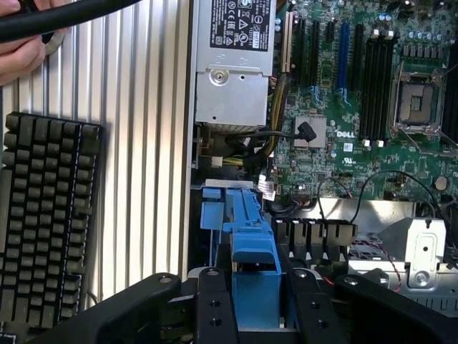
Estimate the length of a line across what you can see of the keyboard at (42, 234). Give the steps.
True size: about 29.2 cm
Endpoints: (32, 327), (55, 119)
Size in the image = sqrt((55 - 32)^2 + (327 - 119)^2) = 209 px
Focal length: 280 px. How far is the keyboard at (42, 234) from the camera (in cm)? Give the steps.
Distance = focal length * true size / size in the image = 280 * 29.2 / 209 = 39.1 cm
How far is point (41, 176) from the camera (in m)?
0.377
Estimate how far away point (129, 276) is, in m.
0.430
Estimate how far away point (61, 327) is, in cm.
7.6
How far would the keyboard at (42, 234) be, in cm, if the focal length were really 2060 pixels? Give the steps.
Distance = focal length * true size / size in the image = 2060 * 29.2 / 209 = 287.8 cm
